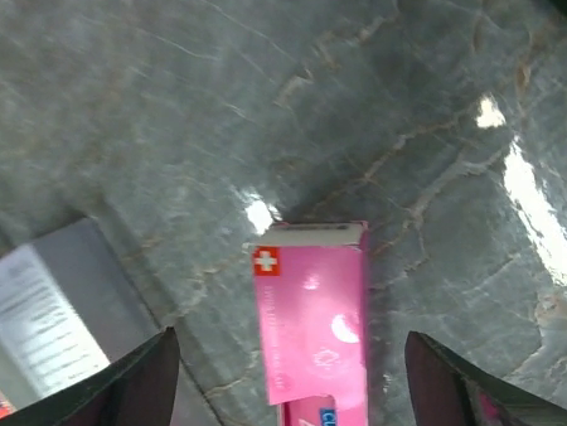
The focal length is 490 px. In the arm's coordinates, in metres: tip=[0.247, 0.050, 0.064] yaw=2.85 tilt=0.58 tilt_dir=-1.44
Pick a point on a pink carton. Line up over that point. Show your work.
Pink carton: pixel (309, 266)
Where the gripper would land: (307, 316)
Offset right in the picture ≈ 0.001 m
Offset up in the picture ≈ 0.019 m
Picture right, in the arm's axes = (cos(yaw), sin(yaw)) = (cos(2.85), sin(2.85)) = (-0.958, 0.287)
Picture up, in the arm's axes = (-sin(yaw), cos(yaw)) = (-0.287, -0.958)
Move = offset right * picture right + offset up * picture up = 0.001 * (-0.958, 0.287) + 0.019 * (-0.287, -0.958) = (-0.006, -0.018) m
Goal = tip + move = (0.247, 0.050) + (-0.006, -0.018) = (0.241, 0.032) m
Distance to move = sqrt((-0.006)^2 + (-0.018)^2) = 0.019 m
Lined up already (within 0.02 m)? 0.019 < 0.02, so yes
